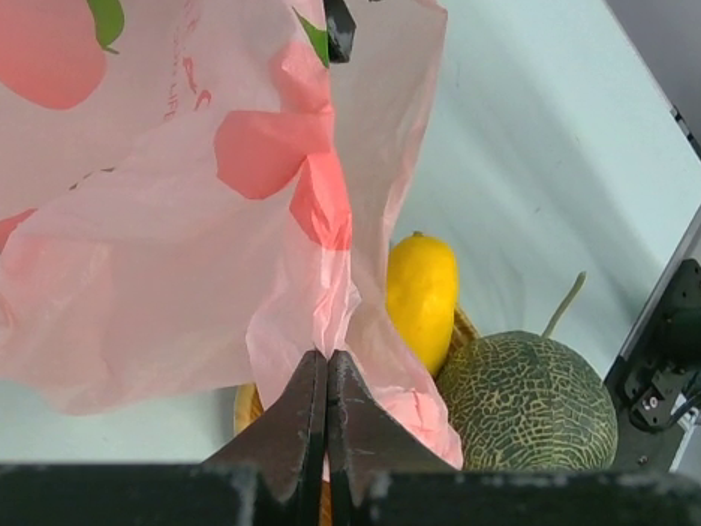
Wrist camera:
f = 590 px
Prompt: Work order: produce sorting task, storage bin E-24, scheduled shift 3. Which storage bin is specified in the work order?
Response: Bin E-24

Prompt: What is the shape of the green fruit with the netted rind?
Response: It is round, with a thin stem protruding from the top.

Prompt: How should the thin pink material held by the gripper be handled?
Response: Gently, to avoid tearing it.

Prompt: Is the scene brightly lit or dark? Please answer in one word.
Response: Bright

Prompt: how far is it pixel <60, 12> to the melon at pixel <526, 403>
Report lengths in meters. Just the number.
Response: 0.37

